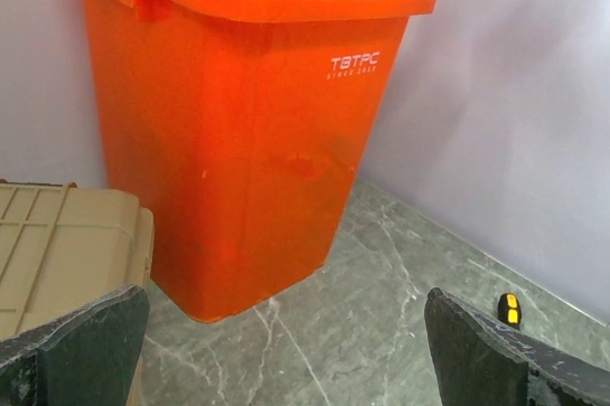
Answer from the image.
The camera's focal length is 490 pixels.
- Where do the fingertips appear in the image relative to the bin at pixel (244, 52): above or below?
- Below
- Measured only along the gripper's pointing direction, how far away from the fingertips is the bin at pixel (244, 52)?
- About 26.9 centimeters
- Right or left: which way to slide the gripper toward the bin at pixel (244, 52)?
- Left
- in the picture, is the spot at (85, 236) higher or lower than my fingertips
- Higher
